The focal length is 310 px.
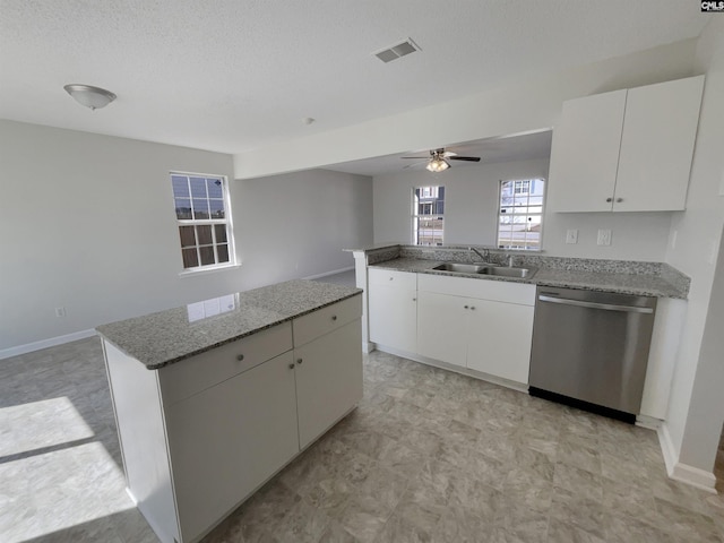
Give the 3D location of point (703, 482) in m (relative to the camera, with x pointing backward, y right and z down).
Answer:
(-1.58, 1.76, 1.09)

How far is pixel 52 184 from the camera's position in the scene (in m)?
3.37

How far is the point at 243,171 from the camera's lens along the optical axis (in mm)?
4906

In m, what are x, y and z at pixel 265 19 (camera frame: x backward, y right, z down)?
(-1.59, -0.50, -1.30)

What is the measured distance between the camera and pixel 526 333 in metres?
2.31

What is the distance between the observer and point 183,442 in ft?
3.92

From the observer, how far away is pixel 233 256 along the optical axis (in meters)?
5.25

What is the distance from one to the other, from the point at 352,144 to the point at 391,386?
2517mm

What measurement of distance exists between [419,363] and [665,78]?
270cm

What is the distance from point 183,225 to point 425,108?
3.77 metres

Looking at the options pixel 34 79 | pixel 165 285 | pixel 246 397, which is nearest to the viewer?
pixel 246 397

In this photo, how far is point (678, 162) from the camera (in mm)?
1810

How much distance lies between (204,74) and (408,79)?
1.46m

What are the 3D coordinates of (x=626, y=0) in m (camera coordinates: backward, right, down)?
(-1.47, 1.27, -1.30)

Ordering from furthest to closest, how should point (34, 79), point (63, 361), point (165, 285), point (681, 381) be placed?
point (165, 285), point (63, 361), point (34, 79), point (681, 381)

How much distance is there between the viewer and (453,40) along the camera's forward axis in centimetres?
180

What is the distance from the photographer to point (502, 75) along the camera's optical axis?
2229mm

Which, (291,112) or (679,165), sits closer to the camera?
(679,165)

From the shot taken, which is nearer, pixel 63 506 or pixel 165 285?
pixel 63 506

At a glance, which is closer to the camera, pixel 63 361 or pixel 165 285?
pixel 63 361

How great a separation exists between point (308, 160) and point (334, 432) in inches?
122

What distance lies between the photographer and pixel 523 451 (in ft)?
6.03

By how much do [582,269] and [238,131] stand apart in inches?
148
